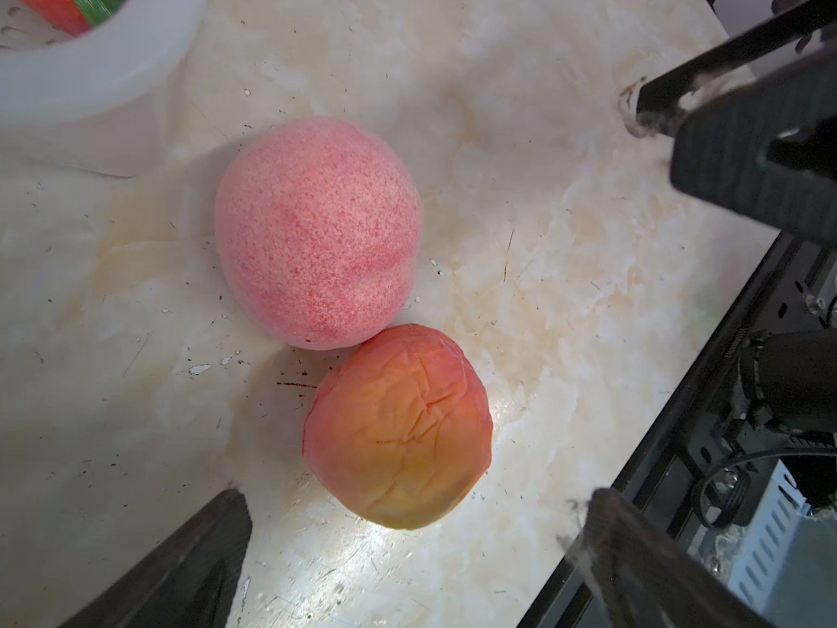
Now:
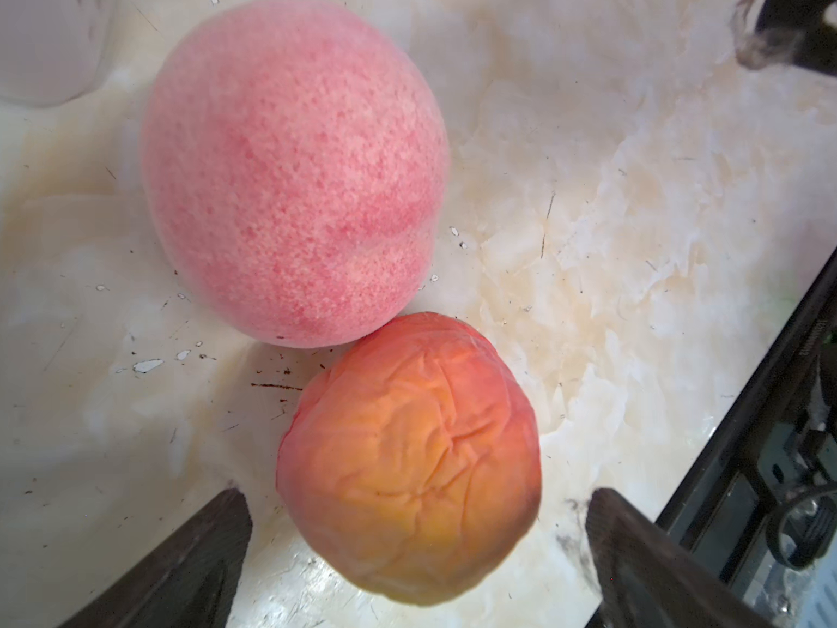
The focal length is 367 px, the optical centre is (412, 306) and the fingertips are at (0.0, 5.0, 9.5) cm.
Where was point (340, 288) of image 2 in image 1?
[351, 305]
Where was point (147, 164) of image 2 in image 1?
[226, 228]
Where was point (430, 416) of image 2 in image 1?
[412, 390]
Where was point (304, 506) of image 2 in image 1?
[326, 456]
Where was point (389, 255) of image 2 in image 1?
[383, 283]
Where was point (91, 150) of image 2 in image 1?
[158, 208]
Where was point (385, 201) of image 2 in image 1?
[380, 249]
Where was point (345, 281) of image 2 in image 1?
[354, 300]
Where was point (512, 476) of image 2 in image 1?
[467, 428]
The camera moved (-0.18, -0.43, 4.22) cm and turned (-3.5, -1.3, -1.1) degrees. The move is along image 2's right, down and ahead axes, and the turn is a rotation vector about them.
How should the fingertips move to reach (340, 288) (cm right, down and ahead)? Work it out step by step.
Match in image 1: (351, 305)
Lens distortion: small
Without the rotation = (351, 305) rotated by (3.5, 1.3, 1.1) degrees = (360, 282)
Disparity in x = 360 − 340 = 20 px
Pixels from centre = 360 − 412 = -52 px
Depth = (focal length × move right − pixels from centre × move ahead) ÷ disparity = (367 × (-0.18) − (-52) × 4.22) ÷ 20 = (-66.06 − (-219.44)) ÷ 20 = 153.38 ÷ 20 = 7.7 cm
Right of the camera = (x − centre x) × depth ÷ focal length = (340 − 412) × 7.7 ÷ 367 = -1.5 cm
Down from the camera = (y − centre y) × depth ÷ focal length = (288 − 306) × 7.7 ÷ 367 = -0.4 cm
From the fingertips = (right, down, depth) − fingertips = (-1.5, -0.4, 7.7) − (0.0, 5.0, 9.5) = (-1.5, -5.4, -1.8) cm
If I closed now, would that point be between the fingertips? no
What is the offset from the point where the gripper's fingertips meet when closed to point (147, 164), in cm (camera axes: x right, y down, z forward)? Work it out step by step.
Match in image 1: (226, 228)
Lens distortion: small
Without the rotation = (226, 228) rotated by (3.5, 1.3, 1.1) degrees = (235, 202)
Disparity in x = 235 − 147 = 88 px
Pixels from centre = 235 − 412 = -177 px
Depth = (focal length × move right − pixels from centre × move ahead) ÷ disparity = (367 × (-0.18) − (-177) × 4.22) ÷ 88 = (-66.06 − (-746.94)) ÷ 88 = 680.88 ÷ 88 = 7.7 cm
Right of the camera ≈ -5.6 cm
Down from the camera ≈ -2.8 cm
From the fingertips = (right, down, depth) − fingertips = (-5.6, -2.8, 7.7) − (0.0, 5.0, 9.5) = (-5.6, -7.8, -1.8) cm
If I closed now, would that point be between the fingertips? no
